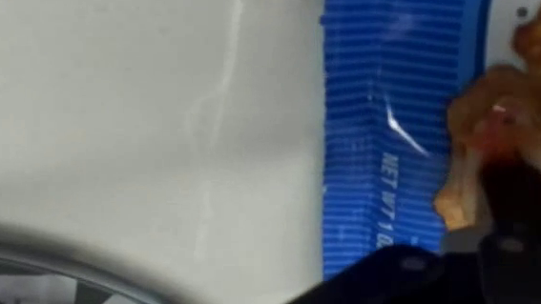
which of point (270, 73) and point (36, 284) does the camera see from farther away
point (36, 284)

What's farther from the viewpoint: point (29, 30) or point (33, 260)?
point (33, 260)

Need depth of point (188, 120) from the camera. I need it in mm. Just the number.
182

